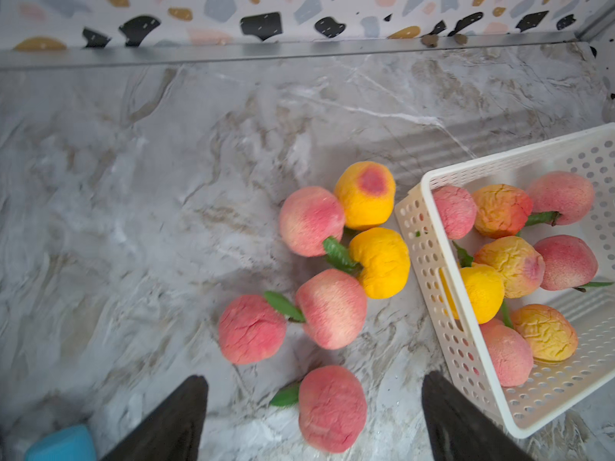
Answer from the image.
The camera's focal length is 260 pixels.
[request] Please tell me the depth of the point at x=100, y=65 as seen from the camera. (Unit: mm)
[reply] 311 millimeters.
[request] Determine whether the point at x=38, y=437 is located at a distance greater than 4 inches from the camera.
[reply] Yep.
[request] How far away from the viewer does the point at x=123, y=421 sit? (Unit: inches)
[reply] 9.5 inches.
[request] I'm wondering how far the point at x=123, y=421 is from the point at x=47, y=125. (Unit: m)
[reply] 0.292 meters.
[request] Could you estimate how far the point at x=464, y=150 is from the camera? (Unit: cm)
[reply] 38.6 centimeters.
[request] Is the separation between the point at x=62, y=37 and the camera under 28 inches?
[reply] Yep.
